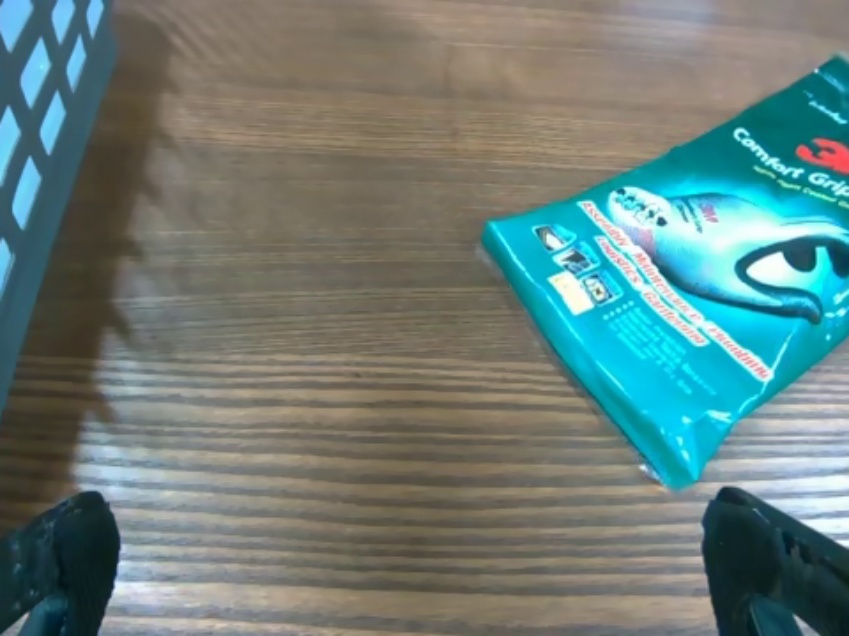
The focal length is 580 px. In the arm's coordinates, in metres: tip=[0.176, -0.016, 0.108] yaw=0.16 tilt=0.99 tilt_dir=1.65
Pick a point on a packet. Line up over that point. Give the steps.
Packet: at (697, 274)
Spot straight below the gripper: (366, 588)
Offset right in the picture: about 0.148 m
Offset up in the picture: about 0.137 m
Picture right, in the arm's axes = (cos(yaw), sin(yaw)) = (cos(0.16), sin(0.16)) = (0.987, 0.159)
Picture up, in the arm's axes = (-sin(yaw), cos(yaw)) = (-0.159, 0.987)
Move = offset right * picture right + offset up * picture up = 0.148 * (0.987, 0.159) + 0.137 * (-0.159, 0.987) = (0.124, 0.159) m
New position = tip + move = (0.176, -0.016) + (0.124, 0.159) = (0.300, 0.143) m
Distance to move = sqrt(0.124^2 + 0.159^2) = 0.202 m
Already lined up (within 0.02 m)? 0.202 >= 0.02, so no
